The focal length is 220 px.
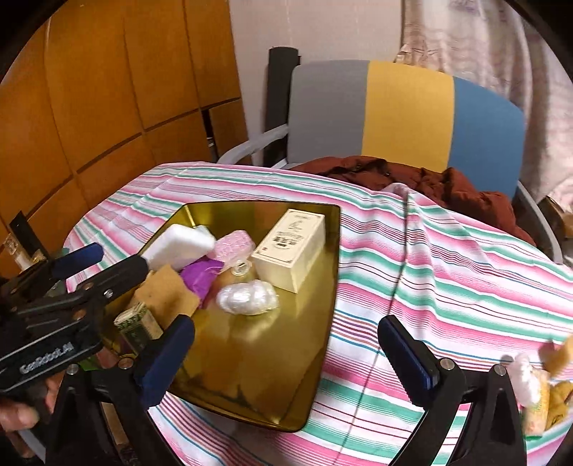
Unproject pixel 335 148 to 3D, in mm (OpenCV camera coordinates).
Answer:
(222, -456, 888)

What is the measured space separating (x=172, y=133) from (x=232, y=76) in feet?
1.975

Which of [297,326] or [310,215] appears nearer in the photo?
[297,326]

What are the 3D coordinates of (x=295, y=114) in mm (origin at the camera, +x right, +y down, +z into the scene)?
(45, -651, 899)

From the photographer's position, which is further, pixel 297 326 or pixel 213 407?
pixel 297 326

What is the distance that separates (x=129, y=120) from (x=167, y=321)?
0.952m

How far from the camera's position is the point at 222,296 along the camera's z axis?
21.6 cm

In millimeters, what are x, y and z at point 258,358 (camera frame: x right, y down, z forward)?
(-28, 108, 206)

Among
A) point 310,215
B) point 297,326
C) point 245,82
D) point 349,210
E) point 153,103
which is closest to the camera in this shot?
point 297,326

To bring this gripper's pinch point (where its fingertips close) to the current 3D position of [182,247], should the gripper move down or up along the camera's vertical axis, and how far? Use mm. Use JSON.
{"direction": "up", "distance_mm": 42}

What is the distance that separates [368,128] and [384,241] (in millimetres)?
699

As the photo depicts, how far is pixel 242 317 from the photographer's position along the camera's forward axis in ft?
0.798

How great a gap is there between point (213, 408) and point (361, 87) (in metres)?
1.048

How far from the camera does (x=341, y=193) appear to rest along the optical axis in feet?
1.361

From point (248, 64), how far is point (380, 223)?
4.589ft

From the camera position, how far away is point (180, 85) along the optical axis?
2.585ft

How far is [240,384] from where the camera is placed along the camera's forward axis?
187 mm

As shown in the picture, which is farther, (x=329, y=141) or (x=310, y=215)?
(x=329, y=141)

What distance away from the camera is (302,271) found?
259 millimetres

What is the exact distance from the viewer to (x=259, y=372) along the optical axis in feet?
0.640

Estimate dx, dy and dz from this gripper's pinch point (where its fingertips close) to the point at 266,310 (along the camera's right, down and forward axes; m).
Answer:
(-0.022, 0.028, 0.107)

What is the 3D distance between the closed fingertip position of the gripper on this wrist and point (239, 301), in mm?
97

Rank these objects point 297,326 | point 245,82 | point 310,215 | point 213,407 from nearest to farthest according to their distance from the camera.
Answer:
1. point 213,407
2. point 297,326
3. point 310,215
4. point 245,82

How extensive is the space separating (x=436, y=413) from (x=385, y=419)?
0.152 meters

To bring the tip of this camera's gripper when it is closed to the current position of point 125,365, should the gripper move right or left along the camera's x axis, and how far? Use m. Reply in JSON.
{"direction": "left", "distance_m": 0.063}

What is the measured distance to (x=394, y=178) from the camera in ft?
1.899

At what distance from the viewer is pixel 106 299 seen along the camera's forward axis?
3.41 inches
